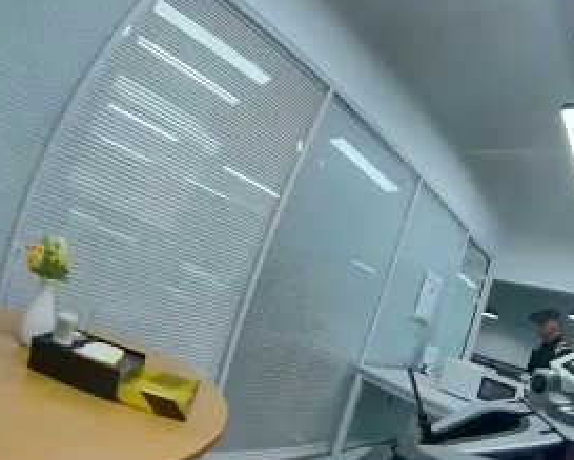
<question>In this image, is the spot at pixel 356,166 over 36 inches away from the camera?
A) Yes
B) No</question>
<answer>A</answer>
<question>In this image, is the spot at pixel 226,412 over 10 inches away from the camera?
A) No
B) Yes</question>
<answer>B</answer>
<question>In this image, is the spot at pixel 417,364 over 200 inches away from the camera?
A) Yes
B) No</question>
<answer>B</answer>
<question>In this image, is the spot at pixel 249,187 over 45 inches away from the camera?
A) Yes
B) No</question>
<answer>A</answer>
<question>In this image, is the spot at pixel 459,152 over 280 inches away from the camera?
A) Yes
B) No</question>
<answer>B</answer>
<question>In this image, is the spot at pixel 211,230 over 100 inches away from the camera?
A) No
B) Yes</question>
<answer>A</answer>
